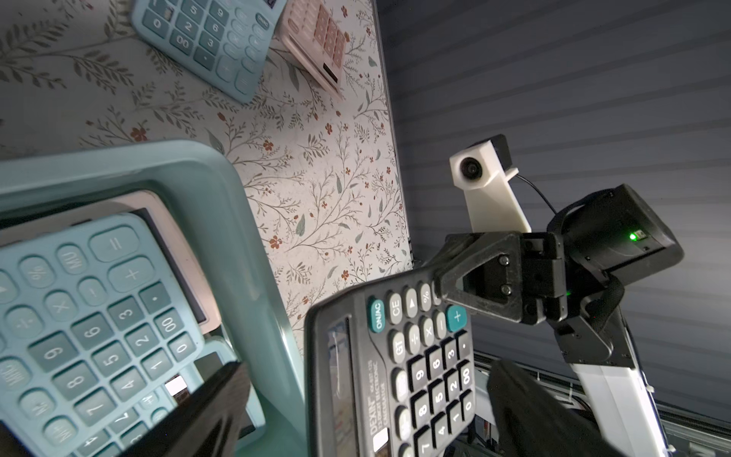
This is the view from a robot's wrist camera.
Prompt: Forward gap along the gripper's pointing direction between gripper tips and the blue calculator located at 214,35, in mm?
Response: Approximately 275 millimeters.

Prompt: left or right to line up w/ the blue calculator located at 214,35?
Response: Should be left.

